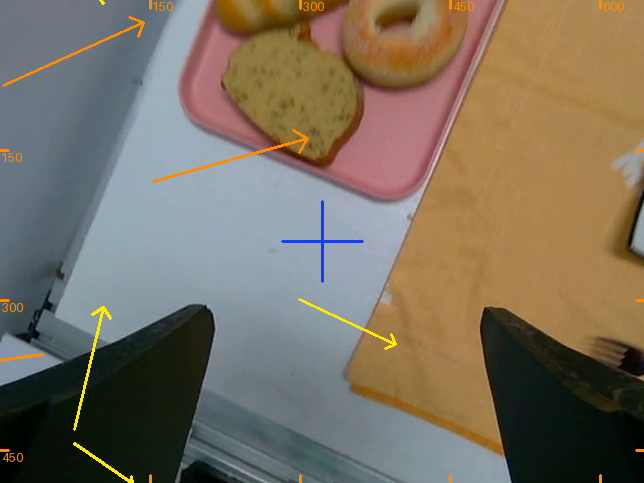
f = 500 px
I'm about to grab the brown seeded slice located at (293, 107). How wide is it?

112mm

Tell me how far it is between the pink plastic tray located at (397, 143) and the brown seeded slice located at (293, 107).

89mm

